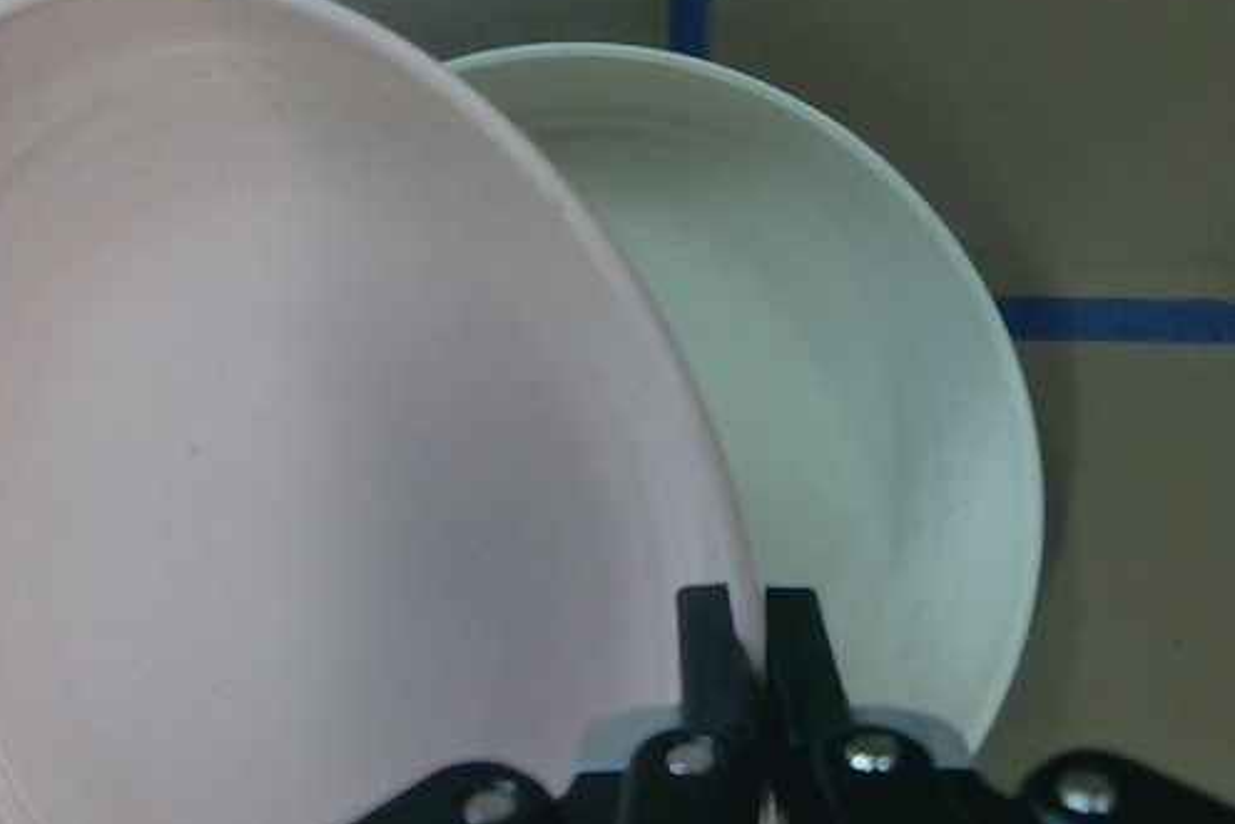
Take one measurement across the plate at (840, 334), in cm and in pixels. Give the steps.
Real size ≈ 14.9 cm
Edges: (641, 49), (1015, 666)
Size in the image = √((1015 - 641)² + (666 - 49)²) = 722 px
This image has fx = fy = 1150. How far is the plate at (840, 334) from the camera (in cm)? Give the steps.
Distance from the camera = focal length × real size / size in the image = 1150 × 14.9 / 722 = 23.7 cm
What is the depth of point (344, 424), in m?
0.19
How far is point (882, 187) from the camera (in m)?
0.23
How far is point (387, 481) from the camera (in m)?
0.18
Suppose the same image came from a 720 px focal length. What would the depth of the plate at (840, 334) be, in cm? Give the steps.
Distance from the camera = focal length × real size / size in the image = 720 × 14.9 / 722 = 14.9 cm
